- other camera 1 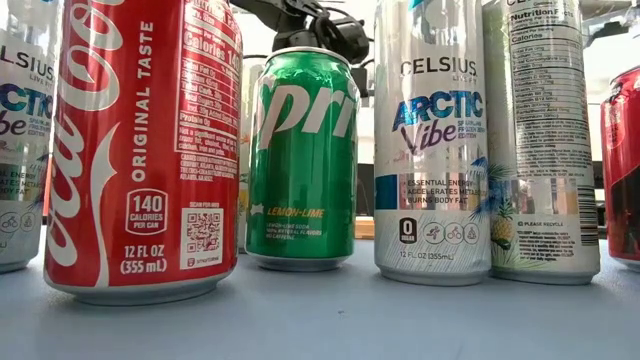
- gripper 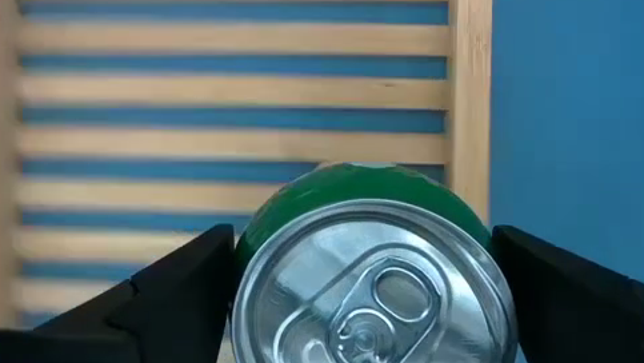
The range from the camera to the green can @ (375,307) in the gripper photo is 9 cm.
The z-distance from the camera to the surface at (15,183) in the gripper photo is 23 cm.
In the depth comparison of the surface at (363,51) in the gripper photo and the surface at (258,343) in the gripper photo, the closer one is the surface at (258,343) in the gripper photo.
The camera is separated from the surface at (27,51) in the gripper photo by 23 cm.
